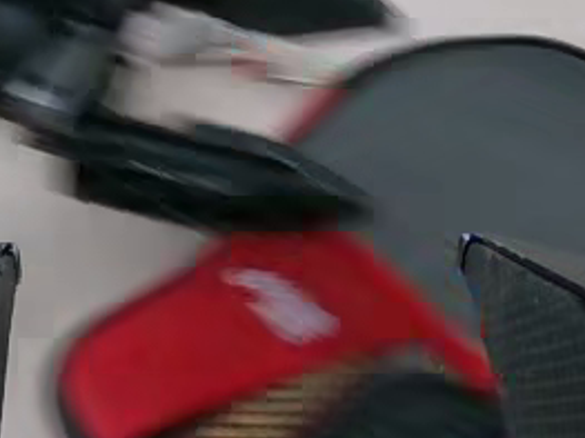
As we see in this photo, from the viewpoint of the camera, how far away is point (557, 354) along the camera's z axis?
0.09m

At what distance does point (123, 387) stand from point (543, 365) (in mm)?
207

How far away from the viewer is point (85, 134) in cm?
23.5

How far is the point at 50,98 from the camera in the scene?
0.23 m

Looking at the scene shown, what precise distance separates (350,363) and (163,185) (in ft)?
0.30

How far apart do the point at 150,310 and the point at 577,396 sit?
226 mm

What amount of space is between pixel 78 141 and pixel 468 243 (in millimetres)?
146

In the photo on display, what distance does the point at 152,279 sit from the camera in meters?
0.33

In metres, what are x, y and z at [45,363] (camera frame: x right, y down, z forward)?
(-0.088, 0.051, 0.302)

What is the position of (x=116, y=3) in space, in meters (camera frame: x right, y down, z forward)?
(-0.049, -0.060, 0.238)

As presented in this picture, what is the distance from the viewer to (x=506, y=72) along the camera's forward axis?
0.40 m

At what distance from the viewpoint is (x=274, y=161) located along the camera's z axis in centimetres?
25.1

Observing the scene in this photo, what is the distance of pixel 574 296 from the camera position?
87mm

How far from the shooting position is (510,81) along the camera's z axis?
0.40 metres
